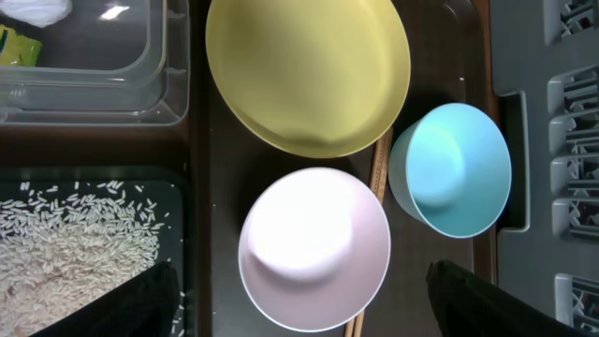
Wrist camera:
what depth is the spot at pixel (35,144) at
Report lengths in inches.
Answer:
Roughly 8.2 in
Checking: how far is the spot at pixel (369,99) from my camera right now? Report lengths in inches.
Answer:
Roughly 11.4 in
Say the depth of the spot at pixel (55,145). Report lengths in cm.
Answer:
Roughly 21.2 cm
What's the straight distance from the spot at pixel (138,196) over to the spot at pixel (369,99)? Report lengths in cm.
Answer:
Roughly 21.5 cm
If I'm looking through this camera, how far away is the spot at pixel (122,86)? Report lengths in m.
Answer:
Roughly 0.159 m
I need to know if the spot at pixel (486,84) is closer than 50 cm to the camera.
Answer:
Yep
